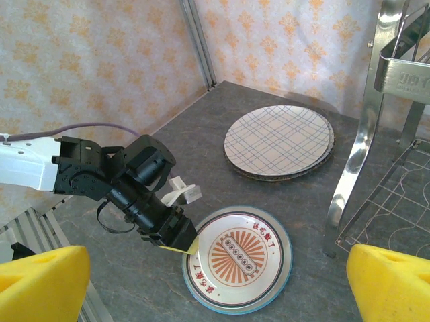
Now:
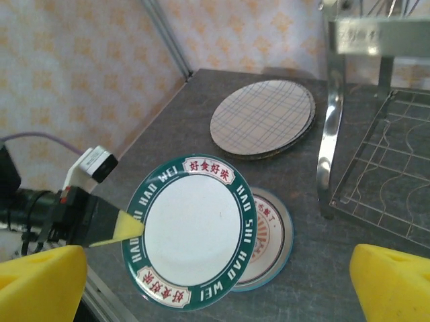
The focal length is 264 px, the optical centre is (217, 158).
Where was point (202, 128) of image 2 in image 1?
[216, 139]
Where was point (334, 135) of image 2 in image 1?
[355, 174]
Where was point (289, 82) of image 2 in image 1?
[311, 111]
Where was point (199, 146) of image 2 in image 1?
[209, 156]
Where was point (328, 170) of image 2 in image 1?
[341, 208]
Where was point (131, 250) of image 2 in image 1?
moved
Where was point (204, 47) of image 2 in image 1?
[232, 61]
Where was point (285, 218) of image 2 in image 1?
[286, 247]
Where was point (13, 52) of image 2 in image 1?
[49, 31]
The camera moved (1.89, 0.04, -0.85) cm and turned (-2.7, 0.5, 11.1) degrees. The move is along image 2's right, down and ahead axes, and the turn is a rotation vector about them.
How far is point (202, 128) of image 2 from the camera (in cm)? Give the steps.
Match in image 1: (216, 139)
Lens distortion: small
Without the rotation = (216, 139) rotated by (2.7, -0.5, -11.1) degrees = (209, 127)
Shift in x = 209 - 202 = 7 px, too small to triangulate
Estimated depth ≈ 75.4 cm
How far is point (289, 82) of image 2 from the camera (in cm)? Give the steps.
Match in image 1: (311, 111)
Lens distortion: small
Without the rotation = (311, 111) rotated by (2.7, -0.5, -11.1) degrees = (297, 81)
Shift in x = 297 - 289 = 8 px, too small to triangulate
Estimated depth ≈ 68.7 cm
